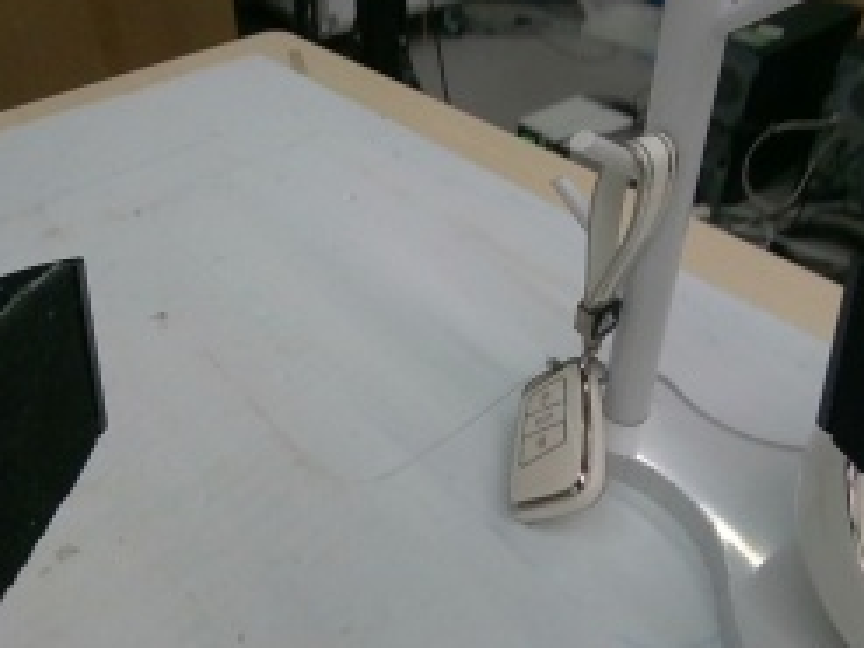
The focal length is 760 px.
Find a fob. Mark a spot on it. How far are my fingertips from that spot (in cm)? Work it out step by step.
Where the fingertips would meet: pixel (437, 299), depth ≈ 11.2 cm
Fob: pixel (561, 418), depth ≈ 31.5 cm
Ahead = object depth - fingertip depth = 31.5 - 11.2 = 20.3 cm
Right of the fingertips ≈ 6.8 cm
Down from the fingertips ≈ 6.1 cm
Total distance = sqrt(ahead^2 + right^2 + down^2) = sqrt(20.3^2 + 6.8^2 + 6.1^2) = 22.3 cm
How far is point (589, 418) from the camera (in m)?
0.310
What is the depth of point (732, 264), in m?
0.465
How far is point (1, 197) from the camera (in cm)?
53.3
